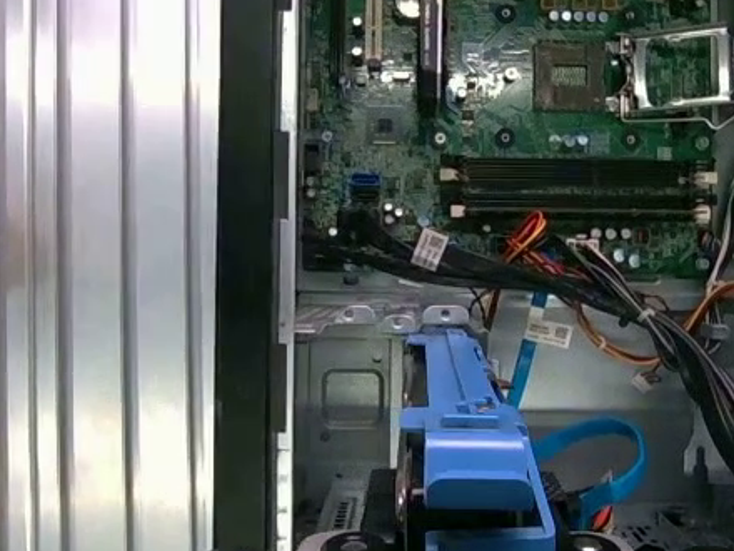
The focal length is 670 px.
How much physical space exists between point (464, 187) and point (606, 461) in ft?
0.628

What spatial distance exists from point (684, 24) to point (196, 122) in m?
0.305

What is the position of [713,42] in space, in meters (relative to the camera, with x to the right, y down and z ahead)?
(0.207, -0.139, 0.374)

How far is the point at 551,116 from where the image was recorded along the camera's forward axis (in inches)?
15.21

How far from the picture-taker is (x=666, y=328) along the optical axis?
1.054ft

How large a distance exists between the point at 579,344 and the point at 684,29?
0.196 m

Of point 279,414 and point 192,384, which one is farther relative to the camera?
point 192,384

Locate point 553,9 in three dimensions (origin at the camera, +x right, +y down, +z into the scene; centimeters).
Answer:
(11.1, -16.0, 38.2)

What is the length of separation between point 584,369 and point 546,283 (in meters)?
0.107

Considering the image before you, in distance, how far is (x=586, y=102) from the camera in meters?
0.382

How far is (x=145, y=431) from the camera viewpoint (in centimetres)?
42.2

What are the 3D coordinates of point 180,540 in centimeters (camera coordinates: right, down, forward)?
(-11.4, 16.2, 42.2)

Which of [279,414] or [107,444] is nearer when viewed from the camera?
[279,414]

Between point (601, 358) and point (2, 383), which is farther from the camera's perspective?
point (2, 383)

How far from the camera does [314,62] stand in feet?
1.285

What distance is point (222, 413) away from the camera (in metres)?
0.238

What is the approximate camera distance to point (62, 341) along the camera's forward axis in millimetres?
424

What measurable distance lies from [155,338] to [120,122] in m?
0.135

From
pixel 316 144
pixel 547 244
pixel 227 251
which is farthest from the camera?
pixel 316 144

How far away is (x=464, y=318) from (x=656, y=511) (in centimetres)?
24.3

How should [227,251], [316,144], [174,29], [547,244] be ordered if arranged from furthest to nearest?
1. [174,29]
2. [316,144]
3. [547,244]
4. [227,251]

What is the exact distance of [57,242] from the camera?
42.2 centimetres

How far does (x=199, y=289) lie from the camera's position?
41.8cm
